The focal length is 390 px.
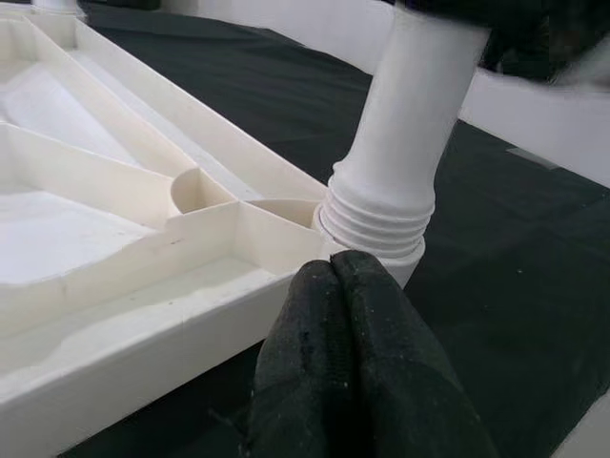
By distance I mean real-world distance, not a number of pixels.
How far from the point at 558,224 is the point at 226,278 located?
0.337 meters

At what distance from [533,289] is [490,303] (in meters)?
0.048

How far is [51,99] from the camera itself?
30.8 cm

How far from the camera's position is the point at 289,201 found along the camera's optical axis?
202mm

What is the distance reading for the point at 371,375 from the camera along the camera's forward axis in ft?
0.191

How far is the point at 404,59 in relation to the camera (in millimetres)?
141

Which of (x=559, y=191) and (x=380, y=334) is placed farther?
(x=559, y=191)

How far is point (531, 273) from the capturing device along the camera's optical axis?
0.929 feet

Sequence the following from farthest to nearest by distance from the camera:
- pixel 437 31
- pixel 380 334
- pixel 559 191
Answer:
pixel 559 191
pixel 437 31
pixel 380 334

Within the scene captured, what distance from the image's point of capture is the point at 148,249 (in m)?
0.164

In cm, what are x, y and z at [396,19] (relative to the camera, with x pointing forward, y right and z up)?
(14.1, 3.2, 7.8)

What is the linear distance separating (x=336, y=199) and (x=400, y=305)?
10.5cm

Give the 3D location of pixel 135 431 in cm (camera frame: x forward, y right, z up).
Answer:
(12.8, -5.7, -6.6)

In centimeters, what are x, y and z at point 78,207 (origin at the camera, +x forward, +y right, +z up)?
(21.1, -12.6, 1.4)

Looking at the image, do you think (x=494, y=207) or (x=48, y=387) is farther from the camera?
(x=494, y=207)

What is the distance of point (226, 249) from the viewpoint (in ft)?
0.622

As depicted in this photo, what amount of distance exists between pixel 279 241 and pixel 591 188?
47.8 centimetres

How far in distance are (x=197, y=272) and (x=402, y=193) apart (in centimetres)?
9.9

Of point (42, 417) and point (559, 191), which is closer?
point (42, 417)

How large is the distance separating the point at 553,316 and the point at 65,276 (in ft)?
0.877

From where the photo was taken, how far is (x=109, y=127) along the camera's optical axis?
272 millimetres

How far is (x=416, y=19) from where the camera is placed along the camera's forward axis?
0.437 feet

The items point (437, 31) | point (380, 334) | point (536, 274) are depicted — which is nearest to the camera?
point (380, 334)
